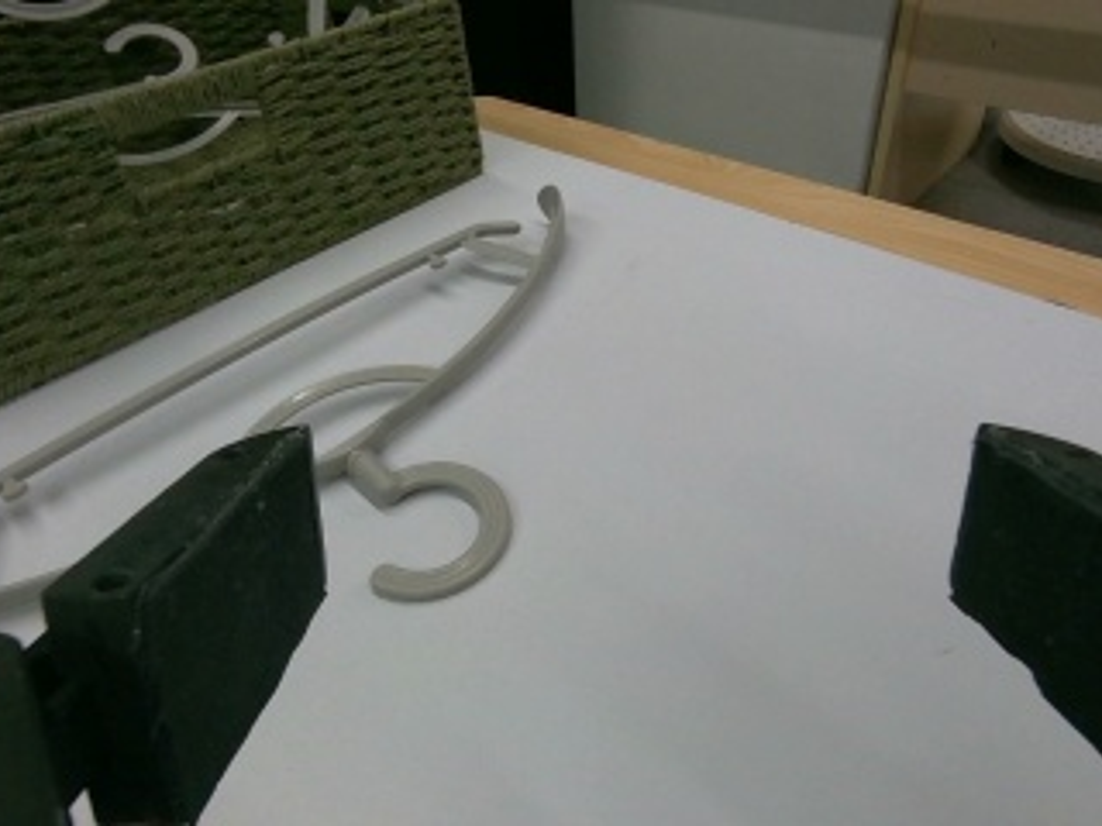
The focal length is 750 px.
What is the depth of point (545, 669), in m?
0.250
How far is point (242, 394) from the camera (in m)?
0.372
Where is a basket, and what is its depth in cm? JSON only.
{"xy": [32, 249], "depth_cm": 36.3}
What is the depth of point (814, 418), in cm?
32.9
